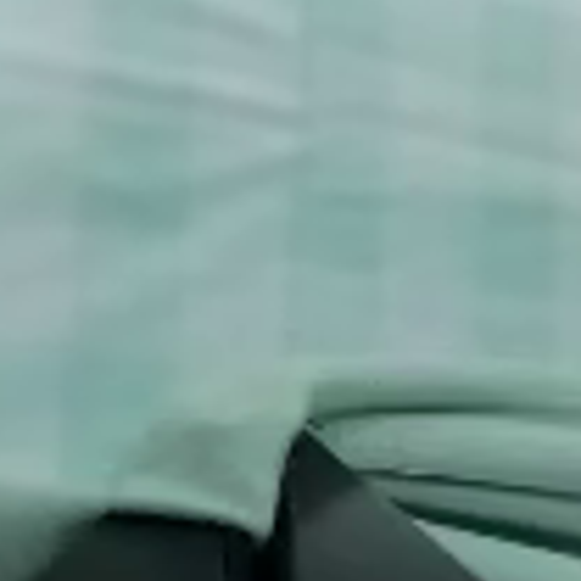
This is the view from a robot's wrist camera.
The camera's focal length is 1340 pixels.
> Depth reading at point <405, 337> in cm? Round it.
around 48 cm
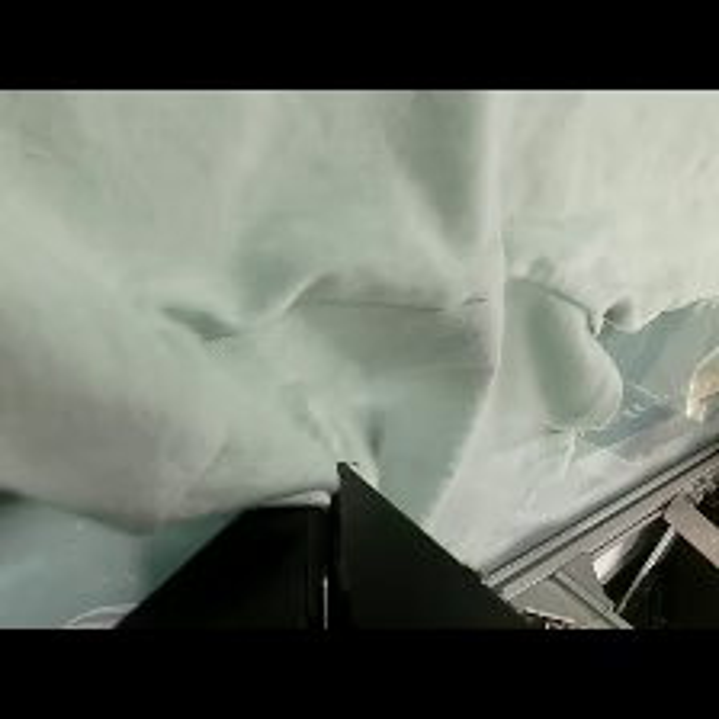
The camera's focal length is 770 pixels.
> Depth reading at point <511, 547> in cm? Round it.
around 34 cm
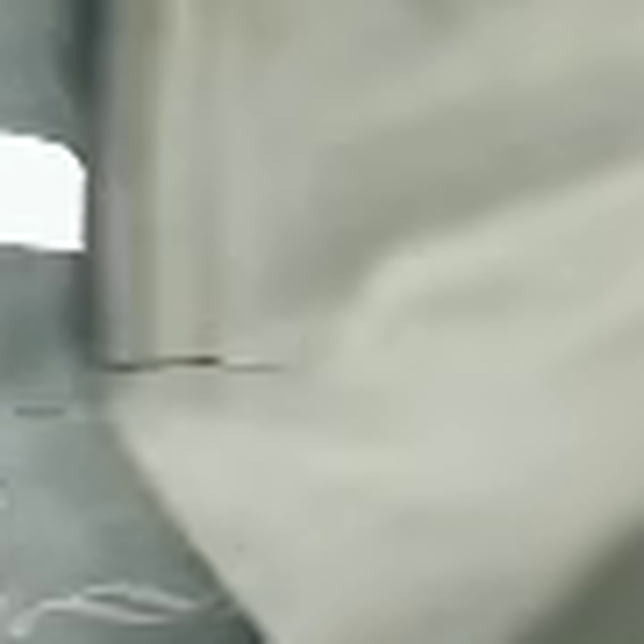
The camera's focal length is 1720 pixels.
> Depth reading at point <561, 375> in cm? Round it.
around 24 cm
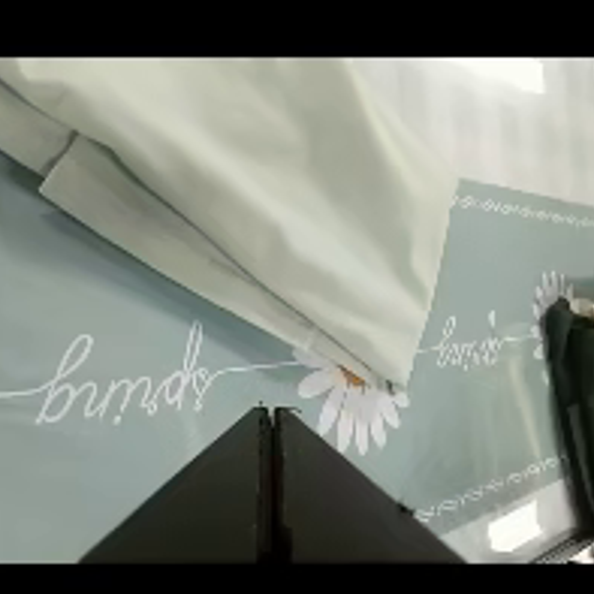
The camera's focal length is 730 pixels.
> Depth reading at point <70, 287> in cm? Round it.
around 32 cm
